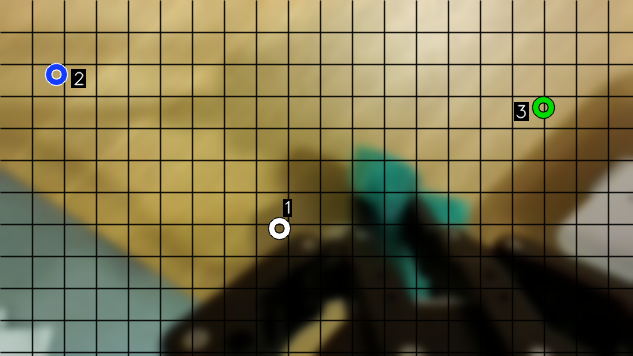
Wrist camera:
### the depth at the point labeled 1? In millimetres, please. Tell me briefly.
That's 195 mm.

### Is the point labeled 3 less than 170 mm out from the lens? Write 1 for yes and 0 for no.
0

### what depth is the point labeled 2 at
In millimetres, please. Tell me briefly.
It's about 153 mm away.

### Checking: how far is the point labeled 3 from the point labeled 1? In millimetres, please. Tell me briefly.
Around 174 mm, point to point.

